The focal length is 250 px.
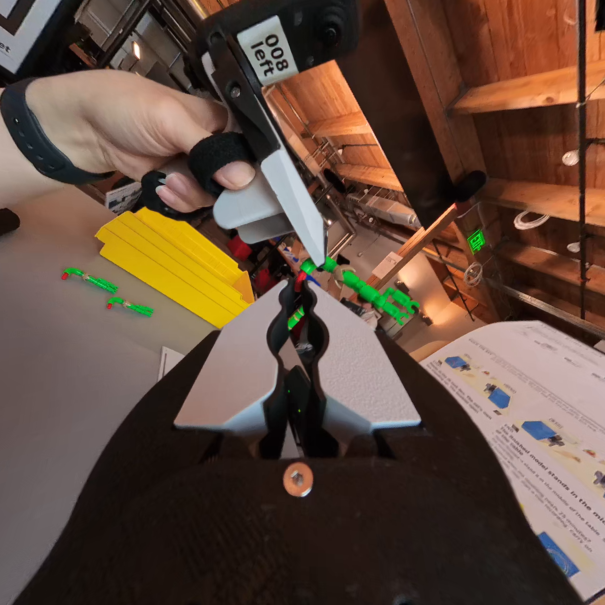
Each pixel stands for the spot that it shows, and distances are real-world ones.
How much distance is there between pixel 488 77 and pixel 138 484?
383.6cm

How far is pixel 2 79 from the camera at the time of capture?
0.552 m

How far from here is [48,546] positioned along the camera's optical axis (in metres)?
0.169

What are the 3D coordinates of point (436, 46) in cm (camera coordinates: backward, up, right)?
(-248.6, 251.0, 131.3)

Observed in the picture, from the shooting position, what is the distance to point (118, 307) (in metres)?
0.389

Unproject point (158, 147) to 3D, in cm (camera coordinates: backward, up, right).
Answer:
(-16.1, 9.8, -9.1)

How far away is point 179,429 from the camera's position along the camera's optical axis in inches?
2.49

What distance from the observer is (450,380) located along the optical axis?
41.6 centimetres

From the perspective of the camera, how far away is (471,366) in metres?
0.420

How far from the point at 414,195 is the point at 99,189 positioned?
3.478 metres

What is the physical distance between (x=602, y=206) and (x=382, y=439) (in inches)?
151.58

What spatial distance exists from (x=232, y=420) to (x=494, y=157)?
14.167 ft

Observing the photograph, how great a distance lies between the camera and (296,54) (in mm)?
179

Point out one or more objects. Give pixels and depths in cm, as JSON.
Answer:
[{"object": "yellow bin", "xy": [170, 258], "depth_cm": 47.5}]

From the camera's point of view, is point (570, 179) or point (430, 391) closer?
point (430, 391)

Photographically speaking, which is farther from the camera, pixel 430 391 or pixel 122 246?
pixel 122 246

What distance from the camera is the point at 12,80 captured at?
0.560m

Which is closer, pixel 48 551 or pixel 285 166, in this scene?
pixel 285 166
